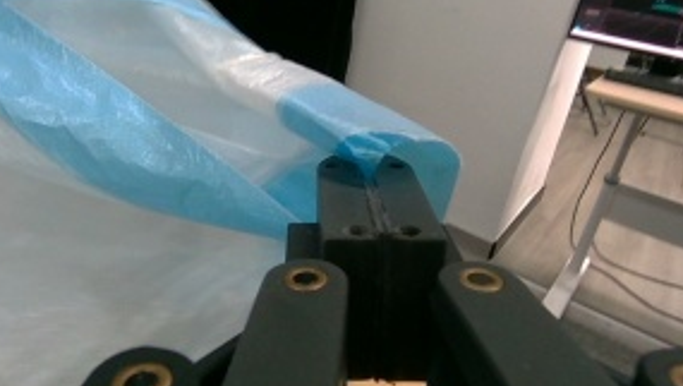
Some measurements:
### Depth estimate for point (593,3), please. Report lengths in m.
The depth is 1.626 m.

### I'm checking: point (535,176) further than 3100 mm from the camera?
No.

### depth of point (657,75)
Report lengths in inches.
Maybe 65.6 in.

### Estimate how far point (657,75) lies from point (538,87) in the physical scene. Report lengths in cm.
It comes to 35.9 cm.

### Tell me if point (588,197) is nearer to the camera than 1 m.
No.

